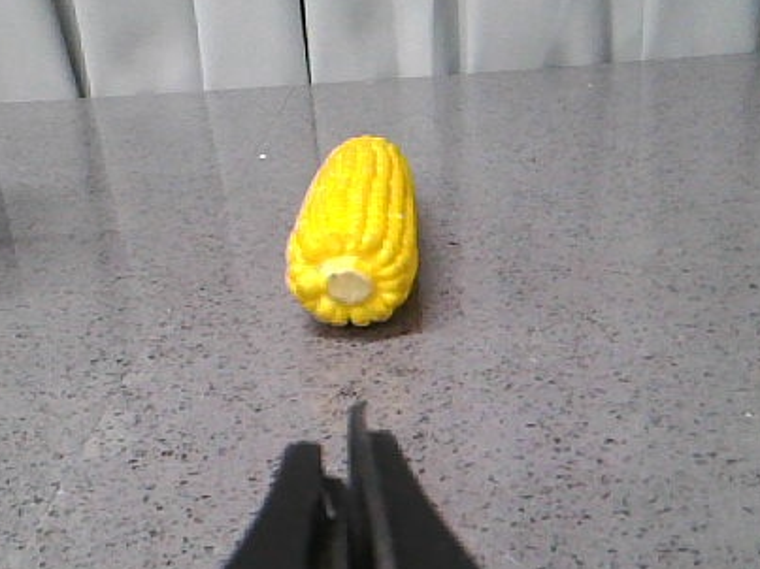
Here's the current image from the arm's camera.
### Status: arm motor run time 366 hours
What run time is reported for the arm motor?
366 hours

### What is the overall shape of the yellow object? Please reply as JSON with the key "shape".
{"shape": "tapered cylinder"}

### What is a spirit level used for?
A spirit level is used to check whether a surface is perfectly horizontal or vertical.

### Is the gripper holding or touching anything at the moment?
No, the gripper isn't holding or touching any object.

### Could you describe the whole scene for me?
A bright yellow ear of corn lies on a speckled grey surface, with its cut end facing the camera. Pale, pleated-looking material runs along the back, and dark gripper fingers show at the bottom of the view.

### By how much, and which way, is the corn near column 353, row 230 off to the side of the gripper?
6 mm to the right, approximately.

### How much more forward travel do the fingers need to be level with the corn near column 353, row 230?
231 mm from the fingertips.

